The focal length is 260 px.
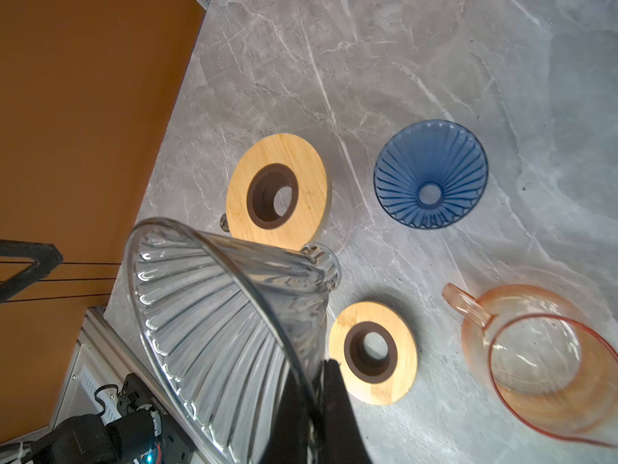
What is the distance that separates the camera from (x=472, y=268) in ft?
0.887

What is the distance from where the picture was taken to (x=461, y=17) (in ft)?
0.990

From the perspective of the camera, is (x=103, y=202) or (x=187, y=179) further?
(x=103, y=202)

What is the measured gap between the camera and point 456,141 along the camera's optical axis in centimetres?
22.9

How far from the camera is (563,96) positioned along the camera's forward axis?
24.7cm

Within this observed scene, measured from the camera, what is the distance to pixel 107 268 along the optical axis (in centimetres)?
63.2

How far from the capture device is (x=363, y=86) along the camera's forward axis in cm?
35.5

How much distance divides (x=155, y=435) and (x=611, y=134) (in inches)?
27.62

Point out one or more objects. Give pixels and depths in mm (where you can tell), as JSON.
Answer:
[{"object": "orange glass pitcher", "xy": [540, 382]}, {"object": "blue dripper", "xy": [430, 174], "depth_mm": 281}, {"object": "small wooden ring", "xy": [400, 362]}, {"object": "clear ribbed glass dripper", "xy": [220, 321]}]

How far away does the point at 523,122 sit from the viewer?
0.261 meters

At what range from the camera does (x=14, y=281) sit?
0.203 metres

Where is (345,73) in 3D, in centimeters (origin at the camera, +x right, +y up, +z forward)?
(5.4, 21.6, 37.1)

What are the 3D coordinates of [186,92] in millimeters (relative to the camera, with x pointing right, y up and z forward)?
(-253, 271, 546)

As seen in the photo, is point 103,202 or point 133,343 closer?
point 133,343

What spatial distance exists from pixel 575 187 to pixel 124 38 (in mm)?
737

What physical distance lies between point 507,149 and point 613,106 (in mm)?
88

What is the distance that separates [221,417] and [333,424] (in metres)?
0.092

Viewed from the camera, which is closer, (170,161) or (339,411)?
(339,411)
